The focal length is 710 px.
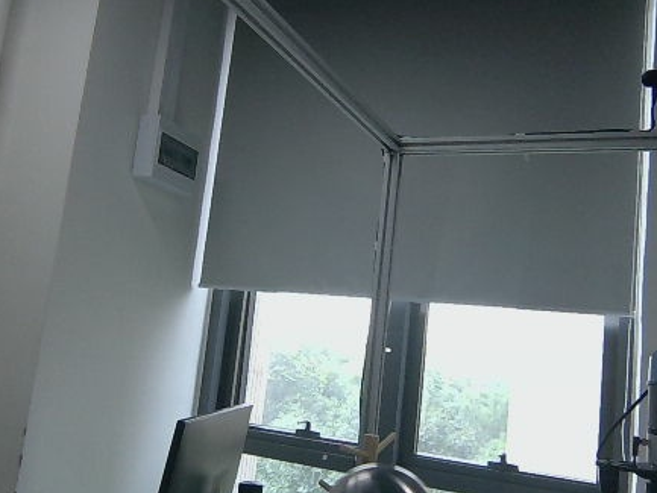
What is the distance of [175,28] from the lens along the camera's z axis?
9.138 ft

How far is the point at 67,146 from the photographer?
2.343 metres

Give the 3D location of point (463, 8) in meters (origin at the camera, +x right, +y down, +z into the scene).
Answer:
(0.536, -0.946, 2.816)

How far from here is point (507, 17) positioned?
2.734 m

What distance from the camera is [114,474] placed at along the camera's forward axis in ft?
8.413

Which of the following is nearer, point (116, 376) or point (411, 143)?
point (411, 143)

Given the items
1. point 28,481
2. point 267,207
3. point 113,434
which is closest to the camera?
point 28,481

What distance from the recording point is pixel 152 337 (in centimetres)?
275.5

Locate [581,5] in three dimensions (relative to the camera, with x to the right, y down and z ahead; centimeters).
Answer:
(94.1, -89.6, 262.8)

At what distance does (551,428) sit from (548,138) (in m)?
1.530

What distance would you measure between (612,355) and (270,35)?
1.953 metres

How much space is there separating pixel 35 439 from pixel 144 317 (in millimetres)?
625

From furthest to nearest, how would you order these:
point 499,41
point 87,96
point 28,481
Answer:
1. point 499,41
2. point 87,96
3. point 28,481

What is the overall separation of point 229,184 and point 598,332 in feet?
5.256

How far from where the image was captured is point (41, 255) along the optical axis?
2.294 meters

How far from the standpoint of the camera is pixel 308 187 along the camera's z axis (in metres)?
2.902

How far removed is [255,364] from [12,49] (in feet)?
5.289

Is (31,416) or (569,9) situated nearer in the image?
(31,416)

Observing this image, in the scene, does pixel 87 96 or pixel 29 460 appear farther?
pixel 87 96

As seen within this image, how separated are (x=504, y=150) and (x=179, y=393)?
6.386ft

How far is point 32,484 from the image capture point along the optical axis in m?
2.214

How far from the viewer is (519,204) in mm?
2590

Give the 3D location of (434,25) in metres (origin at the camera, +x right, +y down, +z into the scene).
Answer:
(0.427, -0.891, 2.852)
